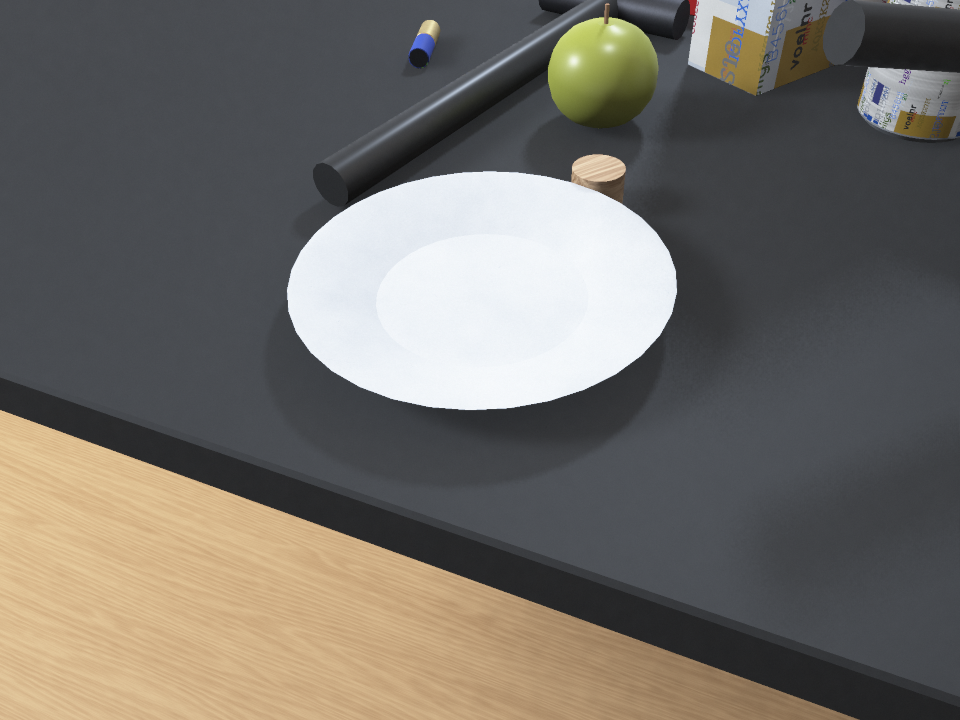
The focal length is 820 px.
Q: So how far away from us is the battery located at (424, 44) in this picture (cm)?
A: 55.6
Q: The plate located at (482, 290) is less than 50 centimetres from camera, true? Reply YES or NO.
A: YES
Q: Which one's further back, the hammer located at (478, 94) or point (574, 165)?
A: hammer located at (478, 94)
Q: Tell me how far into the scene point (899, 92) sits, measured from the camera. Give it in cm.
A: 45.1
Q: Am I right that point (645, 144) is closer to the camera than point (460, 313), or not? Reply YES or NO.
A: NO
